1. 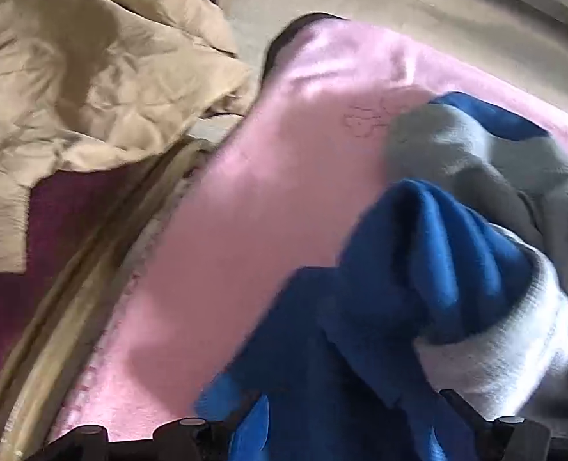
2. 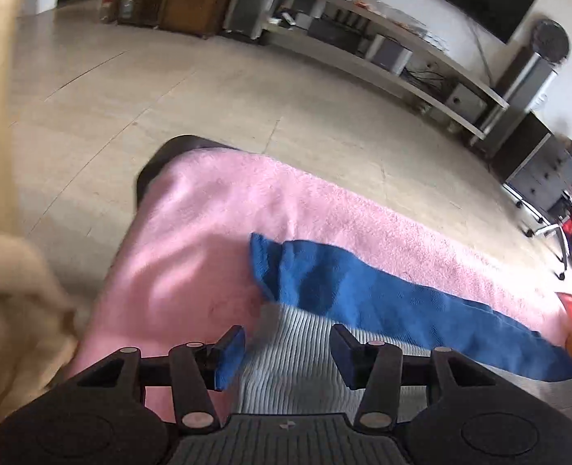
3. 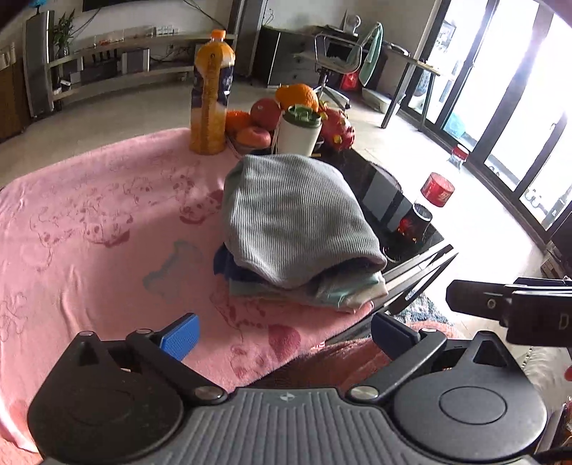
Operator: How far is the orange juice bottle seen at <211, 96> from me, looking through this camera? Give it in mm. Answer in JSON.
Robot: {"answer_mm": 459}
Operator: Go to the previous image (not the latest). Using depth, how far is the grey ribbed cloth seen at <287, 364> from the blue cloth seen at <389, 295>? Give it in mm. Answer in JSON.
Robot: {"answer_mm": 107}
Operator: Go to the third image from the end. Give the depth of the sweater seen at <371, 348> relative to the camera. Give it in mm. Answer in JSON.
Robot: {"answer_mm": 194}
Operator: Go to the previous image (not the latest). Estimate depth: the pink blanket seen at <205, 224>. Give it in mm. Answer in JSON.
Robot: {"answer_mm": 211}
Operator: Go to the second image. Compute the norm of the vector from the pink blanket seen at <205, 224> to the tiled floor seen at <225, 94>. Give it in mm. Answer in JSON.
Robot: {"answer_mm": 1096}
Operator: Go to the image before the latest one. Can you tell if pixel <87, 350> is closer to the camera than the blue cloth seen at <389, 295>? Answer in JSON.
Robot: {"answer": true}
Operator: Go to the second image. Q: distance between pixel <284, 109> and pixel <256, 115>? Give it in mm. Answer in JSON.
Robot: {"answer_mm": 171}
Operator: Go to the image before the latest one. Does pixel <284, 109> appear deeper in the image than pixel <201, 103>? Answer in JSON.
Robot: {"answer": true}
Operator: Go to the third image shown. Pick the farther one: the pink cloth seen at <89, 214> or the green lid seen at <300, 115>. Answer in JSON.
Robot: {"answer": "green lid"}
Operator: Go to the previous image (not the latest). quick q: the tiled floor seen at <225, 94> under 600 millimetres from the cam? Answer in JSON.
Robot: {"answer": false}
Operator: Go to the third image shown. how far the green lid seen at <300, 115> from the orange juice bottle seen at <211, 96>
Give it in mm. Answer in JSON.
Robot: {"answer_mm": 188}
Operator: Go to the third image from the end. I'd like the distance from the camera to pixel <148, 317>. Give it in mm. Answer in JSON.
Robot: {"answer_mm": 229}
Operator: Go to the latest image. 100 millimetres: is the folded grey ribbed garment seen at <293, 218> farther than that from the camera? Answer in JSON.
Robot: {"answer": true}
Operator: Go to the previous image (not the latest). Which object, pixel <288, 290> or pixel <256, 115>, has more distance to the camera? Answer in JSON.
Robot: {"answer": "pixel <256, 115>"}
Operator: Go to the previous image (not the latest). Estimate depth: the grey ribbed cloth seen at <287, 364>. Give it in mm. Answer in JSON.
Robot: {"answer_mm": 153}
